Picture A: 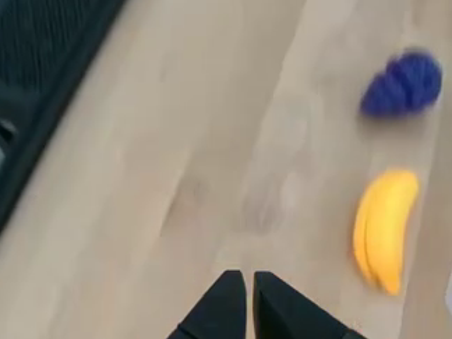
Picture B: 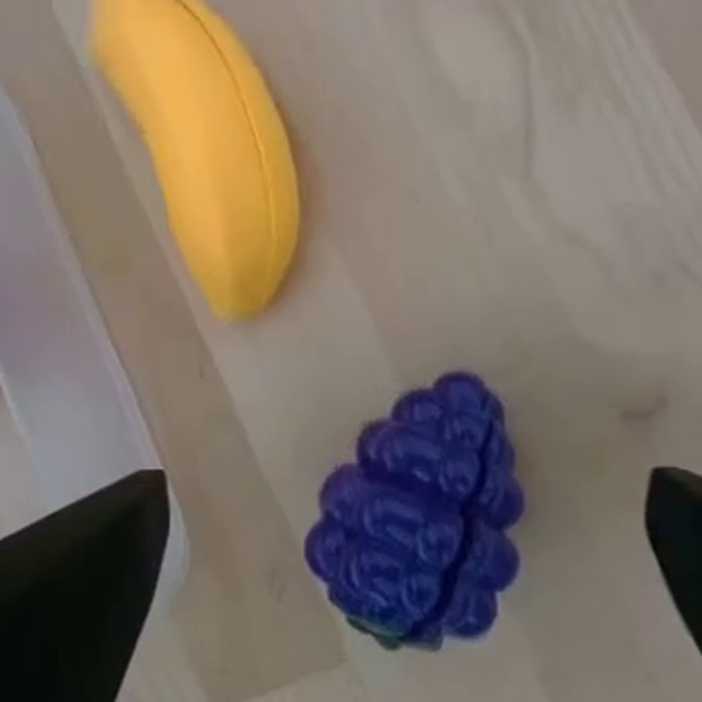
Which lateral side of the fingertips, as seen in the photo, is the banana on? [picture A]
right

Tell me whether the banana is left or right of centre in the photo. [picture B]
left

